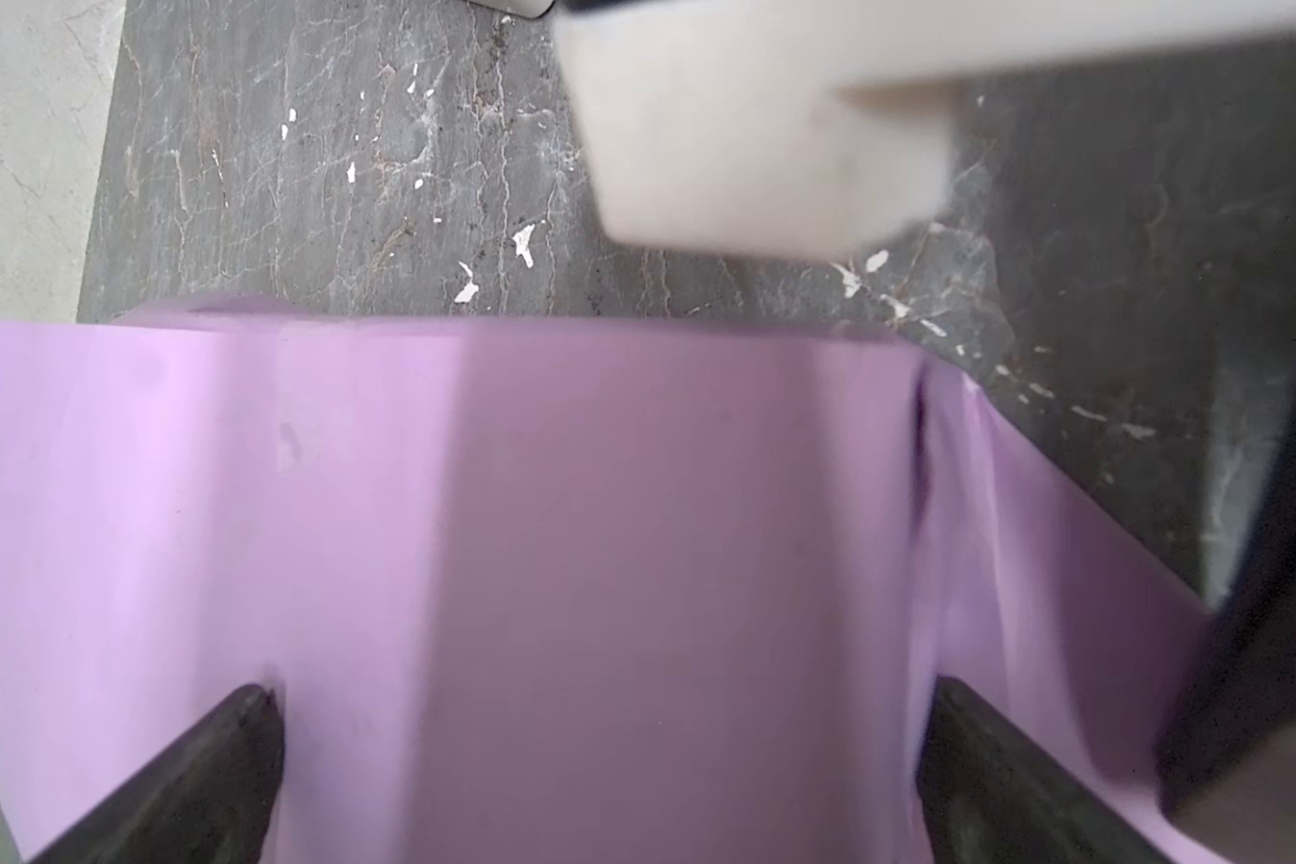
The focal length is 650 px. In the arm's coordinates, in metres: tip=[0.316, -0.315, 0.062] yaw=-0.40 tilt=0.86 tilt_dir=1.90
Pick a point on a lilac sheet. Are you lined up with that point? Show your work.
Lilac sheet: pixel (449, 545)
Where the gripper would land if lowered straight down: (741, 651)
Gap right in the image: about -0.008 m
Gap up in the image: about 0.027 m
Image right, in the arm's axes = (cos(yaw), sin(yaw)) = (cos(-0.40), sin(-0.40)) = (0.921, -0.389)
Image up, in the arm's axes = (-sin(yaw), cos(yaw)) = (0.389, 0.921)
Move = gap right * image right + gap up * image up = -0.008 * (0.921, -0.389) + 0.027 * (0.389, 0.921) = (0.003, 0.028) m
New position = tip + move = (0.316, -0.315) + (0.003, 0.028) = (0.319, -0.287) m
Distance to move = sqrt(0.003^2 + 0.028^2) = 0.028 m
Lined up (within 0.02 m)? 0.028 >= 0.02, so no
